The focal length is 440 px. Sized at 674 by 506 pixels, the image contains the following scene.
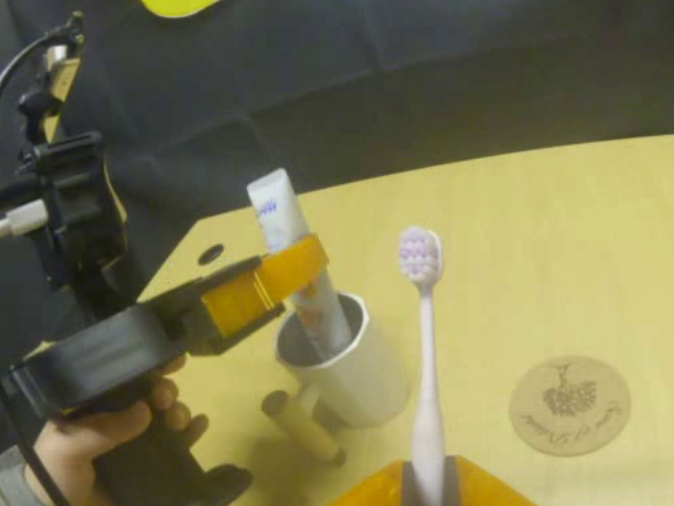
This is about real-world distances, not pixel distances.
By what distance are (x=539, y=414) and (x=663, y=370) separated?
102 millimetres

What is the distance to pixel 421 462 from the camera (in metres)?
0.125

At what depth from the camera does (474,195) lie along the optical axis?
0.530 m

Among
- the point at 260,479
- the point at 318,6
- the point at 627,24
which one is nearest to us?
the point at 260,479

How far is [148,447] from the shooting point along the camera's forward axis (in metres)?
0.169

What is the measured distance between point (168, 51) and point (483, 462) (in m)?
0.862

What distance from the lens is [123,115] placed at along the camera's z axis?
2.708ft

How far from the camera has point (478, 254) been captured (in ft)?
1.400

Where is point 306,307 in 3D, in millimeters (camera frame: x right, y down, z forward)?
(-18, 36, 250)

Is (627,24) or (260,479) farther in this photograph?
(627,24)

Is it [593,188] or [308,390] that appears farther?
[593,188]

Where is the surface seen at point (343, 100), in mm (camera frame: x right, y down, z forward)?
(1, -280, 660)

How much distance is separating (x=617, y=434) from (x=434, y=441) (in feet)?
0.579

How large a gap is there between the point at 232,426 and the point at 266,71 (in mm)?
608

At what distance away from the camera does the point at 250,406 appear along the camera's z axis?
1.209 ft

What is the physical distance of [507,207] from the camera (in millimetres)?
480

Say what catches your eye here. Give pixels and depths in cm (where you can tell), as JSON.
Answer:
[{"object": "white cup", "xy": [359, 379], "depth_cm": 26.2}, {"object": "round brown coaster", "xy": [569, 406], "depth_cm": 24.2}, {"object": "toothpaste tube", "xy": [279, 211]}, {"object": "wooden handle", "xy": [303, 426], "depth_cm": 24.1}, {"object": "pale toothbrush", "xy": [423, 366]}]

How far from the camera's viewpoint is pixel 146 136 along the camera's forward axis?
2.777 feet
